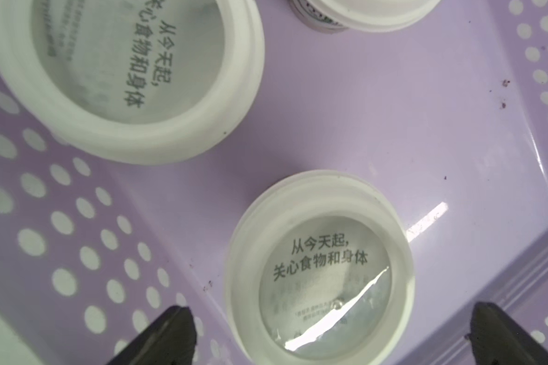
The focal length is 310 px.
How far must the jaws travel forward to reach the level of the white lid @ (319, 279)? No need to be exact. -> Roughly 13 mm ahead of the tips.
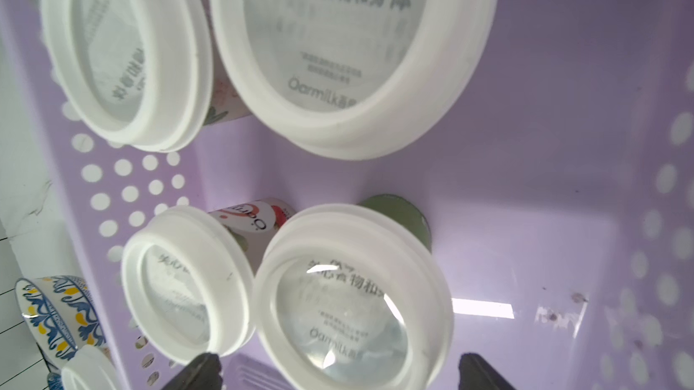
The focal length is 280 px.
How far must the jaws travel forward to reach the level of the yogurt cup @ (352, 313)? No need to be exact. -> Roughly 12 mm ahead of the tips.
